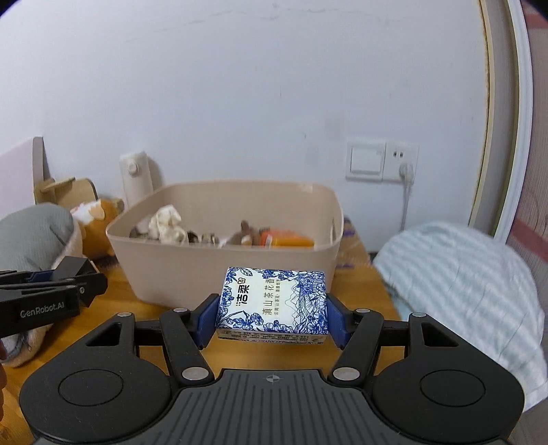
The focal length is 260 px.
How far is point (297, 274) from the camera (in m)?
0.139
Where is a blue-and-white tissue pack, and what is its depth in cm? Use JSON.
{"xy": [274, 301], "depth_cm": 12.7}
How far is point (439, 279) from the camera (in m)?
0.339
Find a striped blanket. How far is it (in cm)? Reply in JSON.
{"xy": [462, 291], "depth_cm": 30.3}
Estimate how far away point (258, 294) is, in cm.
13.0
